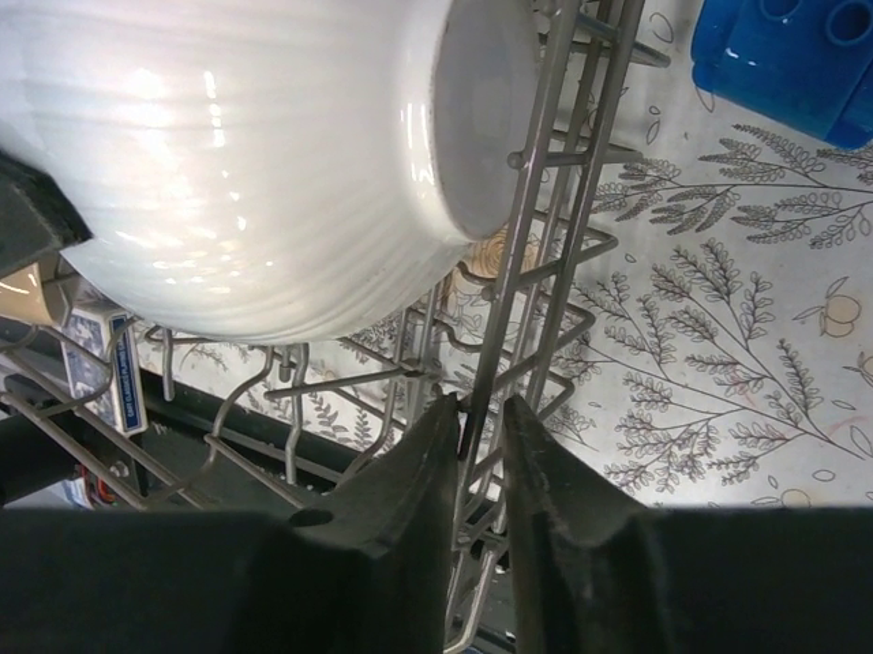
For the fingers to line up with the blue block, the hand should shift 0.080 meters to the right.
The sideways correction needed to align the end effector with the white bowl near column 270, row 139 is 0.032 meters to the left.
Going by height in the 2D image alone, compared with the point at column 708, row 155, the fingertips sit lower.
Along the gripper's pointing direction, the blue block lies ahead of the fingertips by 0.055 meters.
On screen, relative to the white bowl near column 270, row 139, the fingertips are lower.
